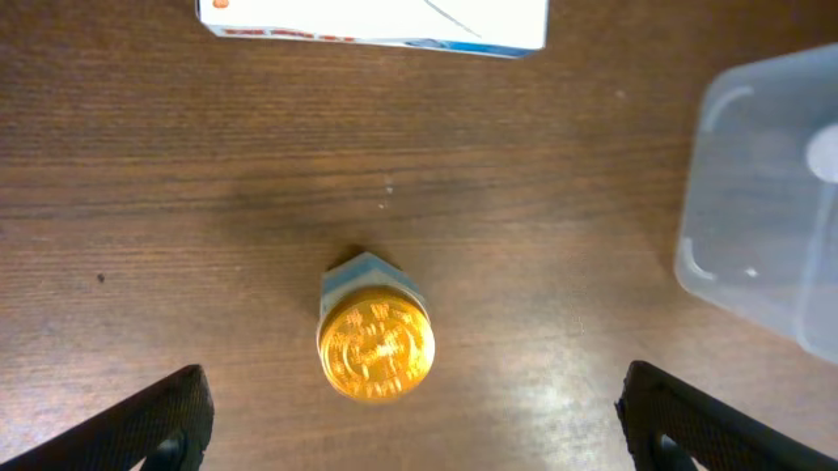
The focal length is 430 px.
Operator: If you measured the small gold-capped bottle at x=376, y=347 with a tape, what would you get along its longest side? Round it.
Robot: Approx. 6 centimetres.
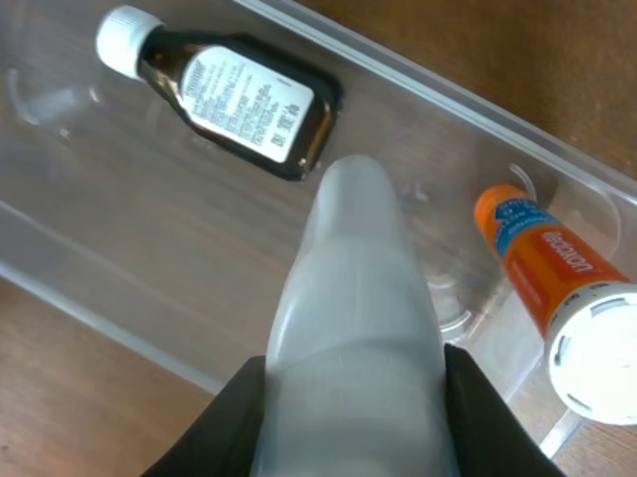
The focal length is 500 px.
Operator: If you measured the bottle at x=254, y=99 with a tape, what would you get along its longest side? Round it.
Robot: Approx. 11 centimetres.
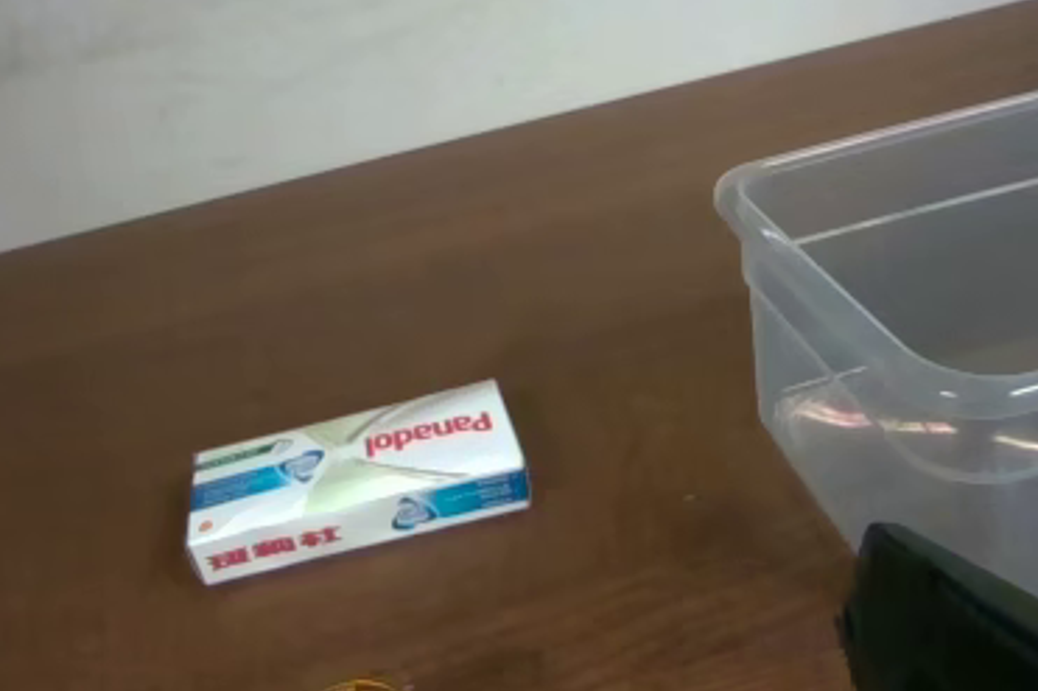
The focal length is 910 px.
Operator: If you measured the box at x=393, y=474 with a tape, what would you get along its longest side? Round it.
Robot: Approx. 12 centimetres.
